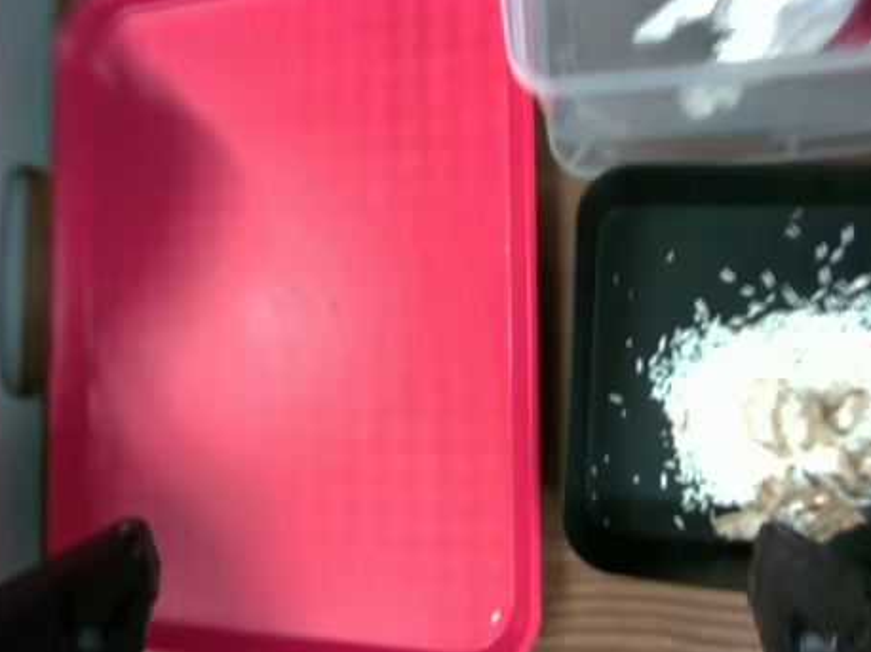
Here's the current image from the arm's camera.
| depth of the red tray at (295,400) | 35.6 centimetres |
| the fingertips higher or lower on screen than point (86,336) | lower |
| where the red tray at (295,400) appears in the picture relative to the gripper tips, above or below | above |
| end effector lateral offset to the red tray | 9.2 centimetres to the left |
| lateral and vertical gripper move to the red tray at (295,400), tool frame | 9.2 centimetres to the left, then 11.7 centimetres down |
